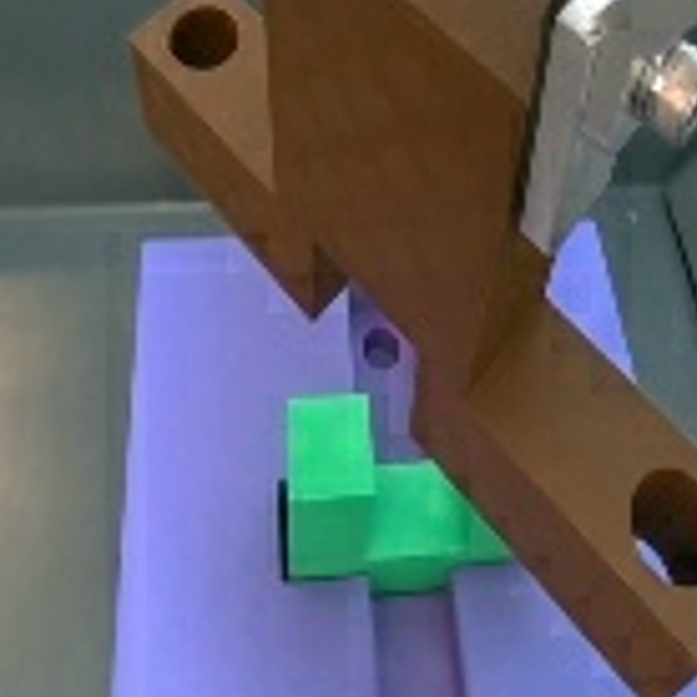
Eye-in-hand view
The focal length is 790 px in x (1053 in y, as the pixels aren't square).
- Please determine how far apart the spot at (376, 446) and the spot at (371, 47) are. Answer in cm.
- Around 24.5 centimeters.
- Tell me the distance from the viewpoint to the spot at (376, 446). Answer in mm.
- Around 370 millimeters.
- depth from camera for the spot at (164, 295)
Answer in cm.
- Around 37.1 centimeters.
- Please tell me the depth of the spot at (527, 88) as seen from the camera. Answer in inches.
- Around 4.6 inches.
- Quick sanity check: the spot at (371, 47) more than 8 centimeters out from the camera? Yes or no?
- Yes.
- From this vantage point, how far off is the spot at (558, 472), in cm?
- Around 17.1 centimeters.
